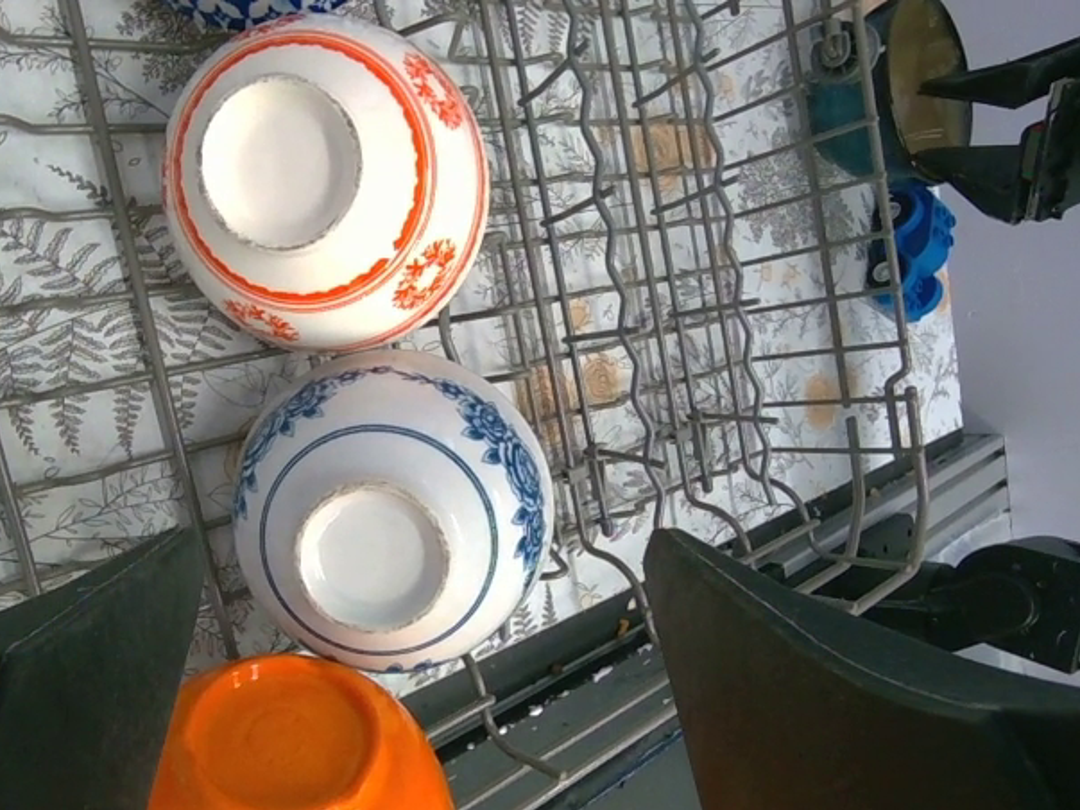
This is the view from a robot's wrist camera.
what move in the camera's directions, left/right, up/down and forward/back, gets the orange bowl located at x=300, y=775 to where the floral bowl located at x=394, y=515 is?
right 24 millimeters, up 66 millimeters and forward 26 millimeters

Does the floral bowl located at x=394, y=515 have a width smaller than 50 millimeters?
no

